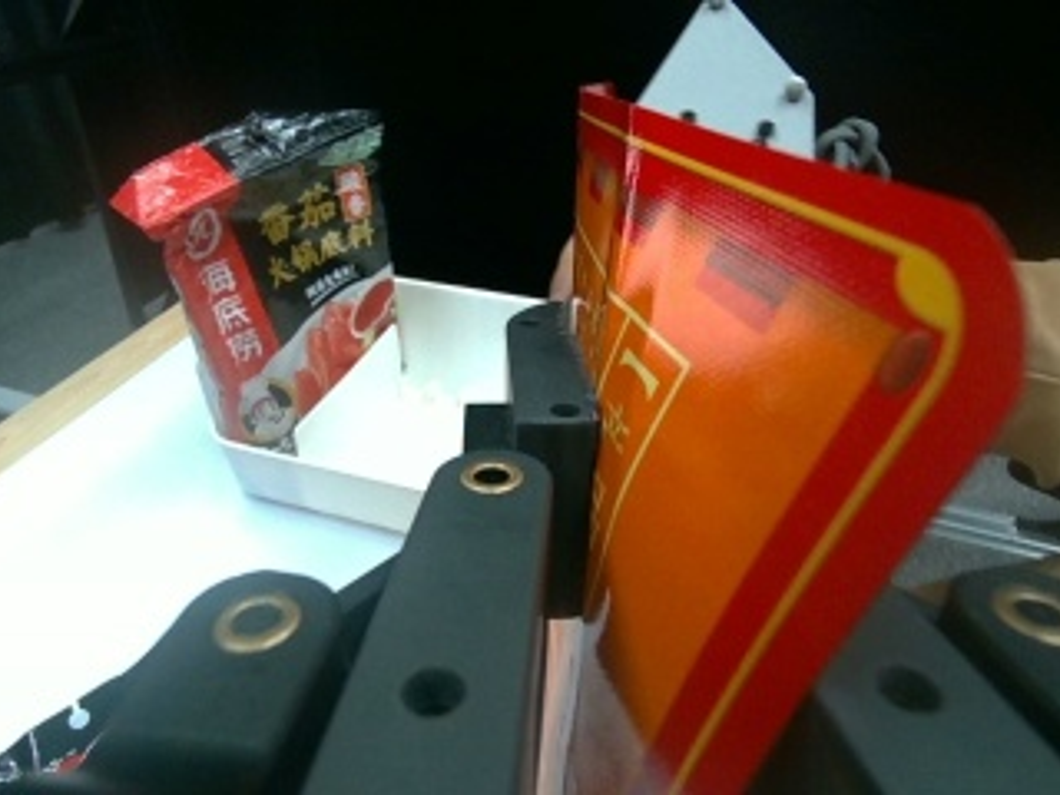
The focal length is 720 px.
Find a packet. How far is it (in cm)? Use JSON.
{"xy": [256, 203], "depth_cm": 36.6}
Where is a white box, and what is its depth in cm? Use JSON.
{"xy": [379, 435], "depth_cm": 48.1}
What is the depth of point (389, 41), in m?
0.78
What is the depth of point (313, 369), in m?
0.42
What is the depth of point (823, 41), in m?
0.67
